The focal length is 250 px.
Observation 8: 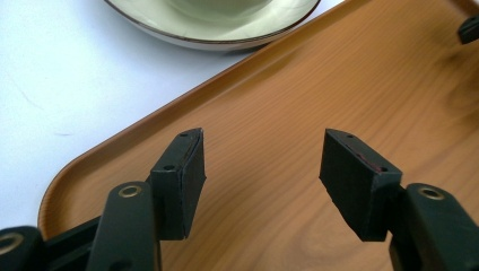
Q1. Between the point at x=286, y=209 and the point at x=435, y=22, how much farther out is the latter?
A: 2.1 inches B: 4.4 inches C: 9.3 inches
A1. B: 4.4 inches

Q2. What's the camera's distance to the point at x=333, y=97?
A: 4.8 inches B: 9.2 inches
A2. B: 9.2 inches

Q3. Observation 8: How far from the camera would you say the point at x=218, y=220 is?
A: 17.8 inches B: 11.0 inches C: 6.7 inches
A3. C: 6.7 inches

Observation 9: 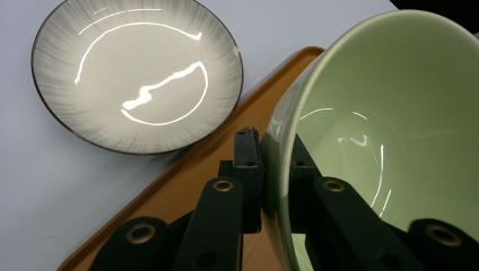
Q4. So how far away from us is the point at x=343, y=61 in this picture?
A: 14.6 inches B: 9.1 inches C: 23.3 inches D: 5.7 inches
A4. D: 5.7 inches

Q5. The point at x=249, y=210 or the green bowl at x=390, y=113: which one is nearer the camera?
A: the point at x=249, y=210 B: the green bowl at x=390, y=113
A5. A: the point at x=249, y=210

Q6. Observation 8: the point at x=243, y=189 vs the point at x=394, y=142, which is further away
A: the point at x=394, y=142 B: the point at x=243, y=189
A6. A: the point at x=394, y=142

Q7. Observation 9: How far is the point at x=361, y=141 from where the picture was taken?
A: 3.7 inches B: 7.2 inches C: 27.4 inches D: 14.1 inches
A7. B: 7.2 inches

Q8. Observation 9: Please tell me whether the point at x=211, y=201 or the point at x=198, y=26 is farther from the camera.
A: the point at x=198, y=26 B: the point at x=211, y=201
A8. A: the point at x=198, y=26

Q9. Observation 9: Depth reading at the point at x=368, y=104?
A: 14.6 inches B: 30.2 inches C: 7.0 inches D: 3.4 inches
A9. C: 7.0 inches

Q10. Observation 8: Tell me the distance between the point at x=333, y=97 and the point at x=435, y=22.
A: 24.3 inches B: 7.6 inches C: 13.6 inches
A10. B: 7.6 inches

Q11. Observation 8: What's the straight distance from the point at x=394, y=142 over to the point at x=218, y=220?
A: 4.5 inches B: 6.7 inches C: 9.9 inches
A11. B: 6.7 inches

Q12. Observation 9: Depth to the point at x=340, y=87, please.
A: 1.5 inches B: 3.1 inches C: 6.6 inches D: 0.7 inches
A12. C: 6.6 inches

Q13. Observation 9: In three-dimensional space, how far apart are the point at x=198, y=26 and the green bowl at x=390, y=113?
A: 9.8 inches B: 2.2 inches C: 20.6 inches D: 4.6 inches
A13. A: 9.8 inches

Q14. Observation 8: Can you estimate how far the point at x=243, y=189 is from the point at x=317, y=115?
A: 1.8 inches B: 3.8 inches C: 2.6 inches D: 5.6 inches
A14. B: 3.8 inches

